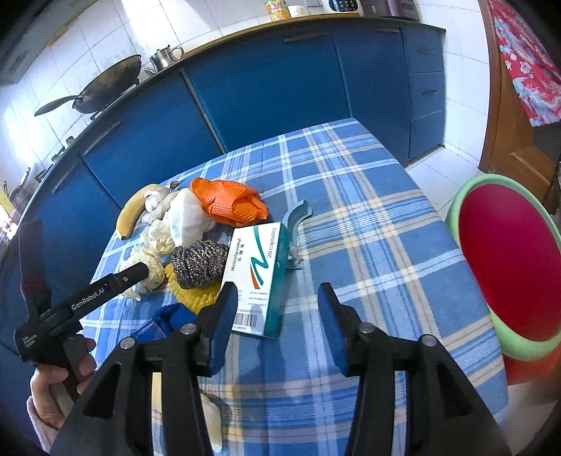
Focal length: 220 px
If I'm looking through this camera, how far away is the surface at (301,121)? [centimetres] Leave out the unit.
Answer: 62.8
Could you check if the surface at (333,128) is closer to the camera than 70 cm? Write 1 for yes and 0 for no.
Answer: 1
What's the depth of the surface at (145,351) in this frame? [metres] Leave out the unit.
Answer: 0.066
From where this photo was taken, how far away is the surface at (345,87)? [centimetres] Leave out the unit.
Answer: 59.4
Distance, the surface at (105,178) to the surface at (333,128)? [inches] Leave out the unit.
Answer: 24.8
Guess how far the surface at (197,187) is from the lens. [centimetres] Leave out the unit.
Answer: 23.3
